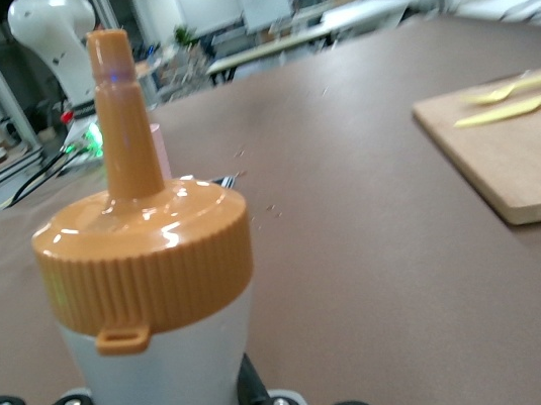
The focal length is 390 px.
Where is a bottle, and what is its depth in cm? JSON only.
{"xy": [147, 261], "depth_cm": 7.2}
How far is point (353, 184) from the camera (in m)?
0.434
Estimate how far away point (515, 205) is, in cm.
28.7
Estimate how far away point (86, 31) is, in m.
1.000
